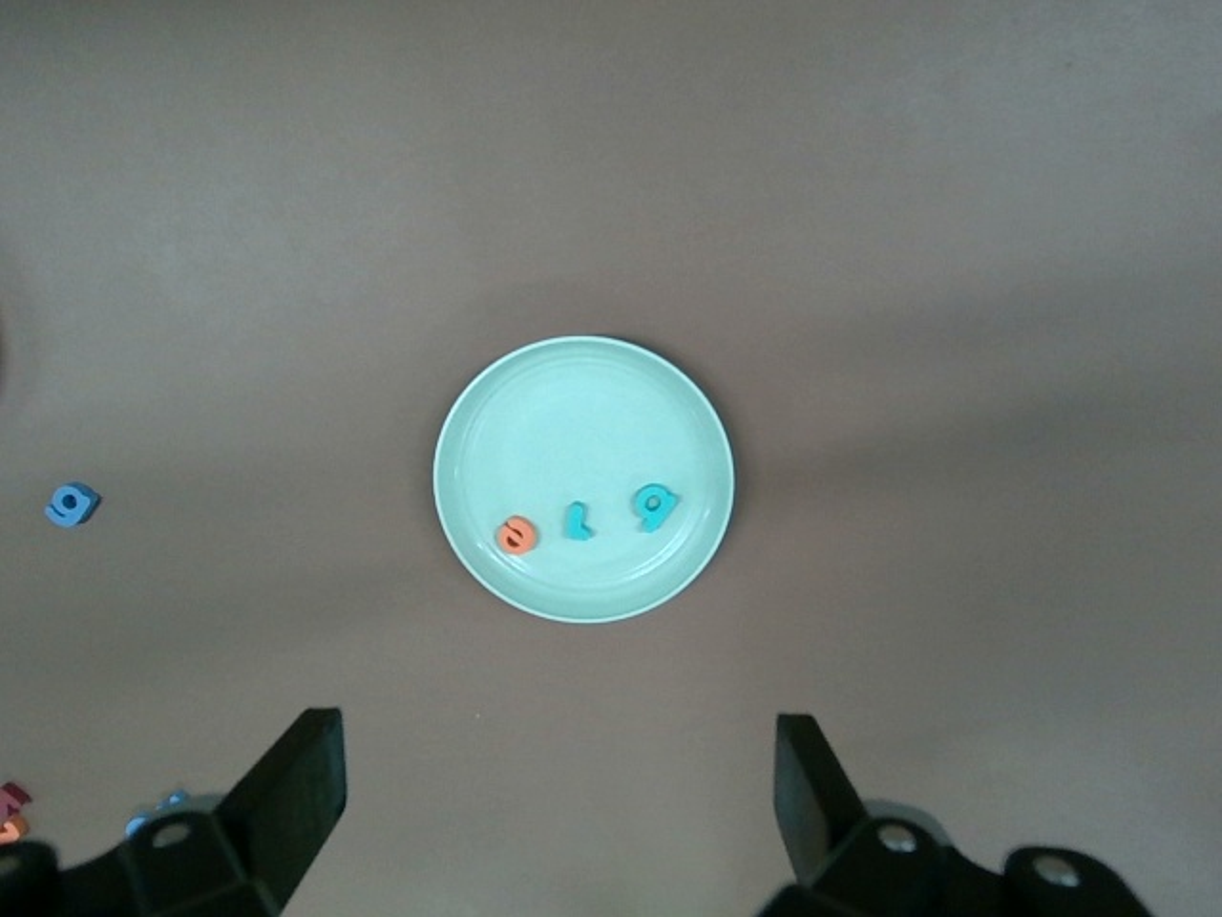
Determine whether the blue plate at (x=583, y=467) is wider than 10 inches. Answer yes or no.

No.

